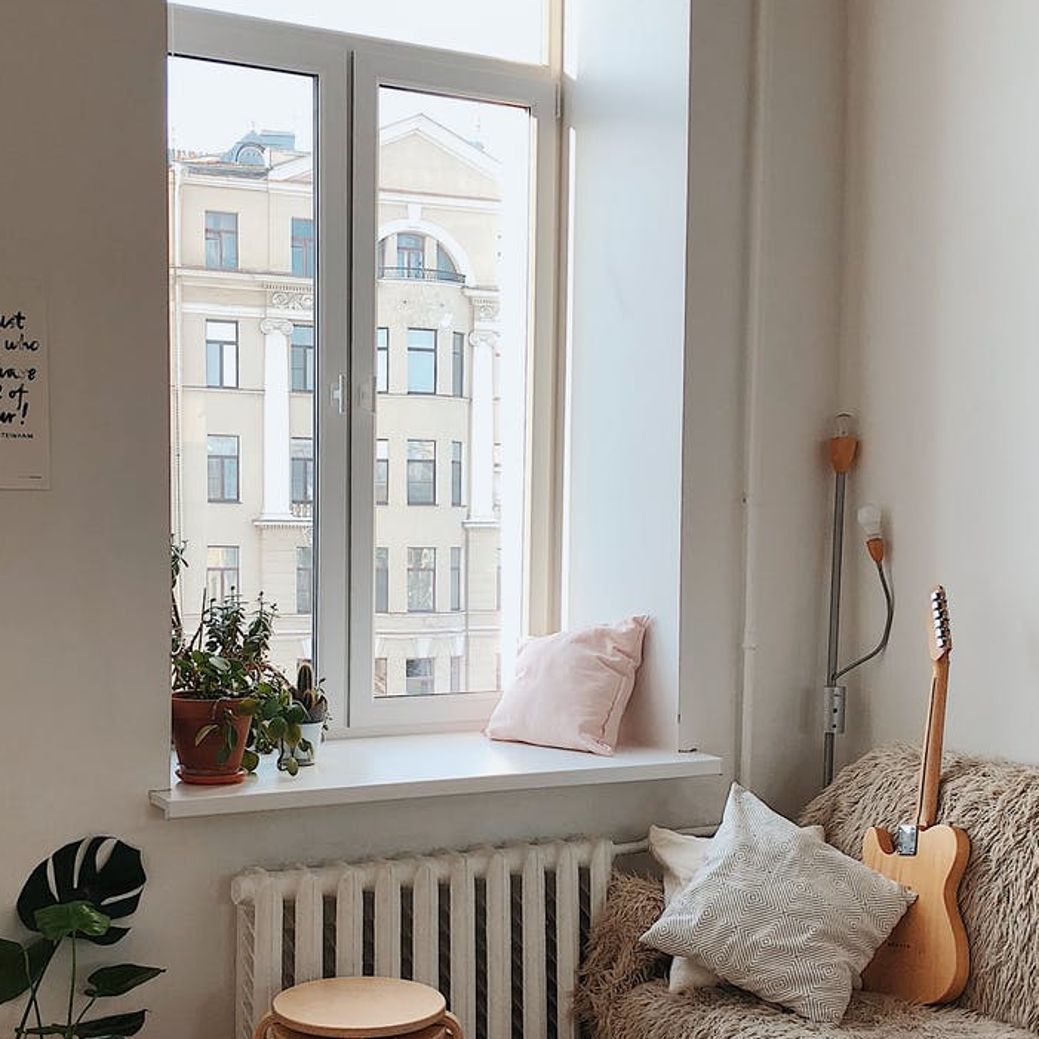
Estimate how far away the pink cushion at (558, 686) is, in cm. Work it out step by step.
Opposite edges: (487, 736), (649, 622)
Real span ≈ 40.8 cm
Span in pixels = sqrt((649 - 487)^2 + (736 - 622)^2) = 198 px
Focal length ≈ 1530 px
Distance = focal length * real span / span in pixels = 1530 * 40.8 / 198 = 315.3 cm
